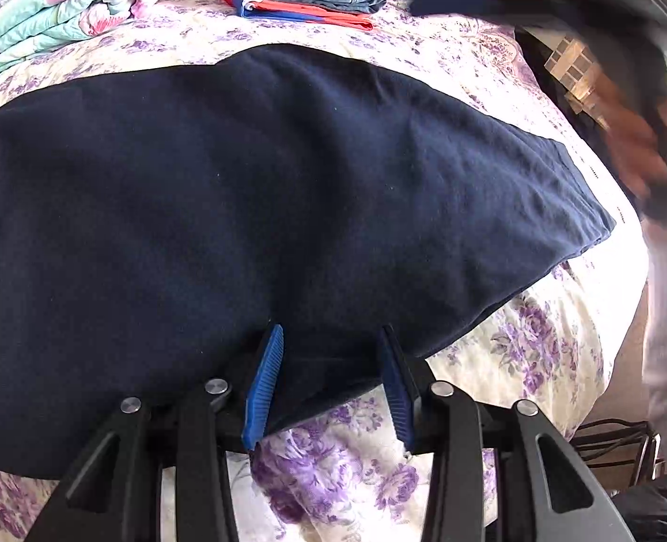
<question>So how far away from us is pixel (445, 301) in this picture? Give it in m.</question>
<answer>0.133 m.</answer>
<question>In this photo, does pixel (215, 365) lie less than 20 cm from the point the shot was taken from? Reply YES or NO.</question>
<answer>YES.</answer>
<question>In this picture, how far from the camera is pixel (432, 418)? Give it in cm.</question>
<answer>6.9 cm.</answer>
